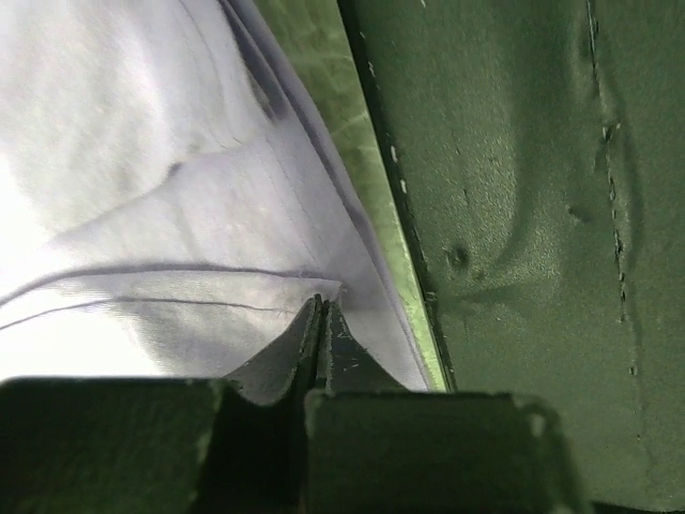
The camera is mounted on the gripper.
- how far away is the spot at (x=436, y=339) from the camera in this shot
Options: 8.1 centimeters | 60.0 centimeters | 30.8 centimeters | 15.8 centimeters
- 15.8 centimeters
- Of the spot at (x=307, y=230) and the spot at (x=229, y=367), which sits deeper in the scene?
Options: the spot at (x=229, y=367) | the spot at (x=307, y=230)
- the spot at (x=229, y=367)
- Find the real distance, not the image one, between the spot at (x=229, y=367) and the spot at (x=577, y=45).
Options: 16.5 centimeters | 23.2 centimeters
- 16.5 centimeters
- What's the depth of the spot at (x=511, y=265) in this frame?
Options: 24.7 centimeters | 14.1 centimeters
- 14.1 centimeters
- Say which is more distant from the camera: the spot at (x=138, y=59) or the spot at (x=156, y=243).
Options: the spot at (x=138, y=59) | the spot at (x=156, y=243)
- the spot at (x=156, y=243)
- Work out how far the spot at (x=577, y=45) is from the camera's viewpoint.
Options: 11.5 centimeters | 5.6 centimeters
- 11.5 centimeters
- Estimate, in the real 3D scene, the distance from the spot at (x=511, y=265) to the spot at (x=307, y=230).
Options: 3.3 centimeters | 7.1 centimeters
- 7.1 centimeters
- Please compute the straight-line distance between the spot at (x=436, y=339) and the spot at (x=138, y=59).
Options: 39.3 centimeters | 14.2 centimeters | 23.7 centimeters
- 14.2 centimeters
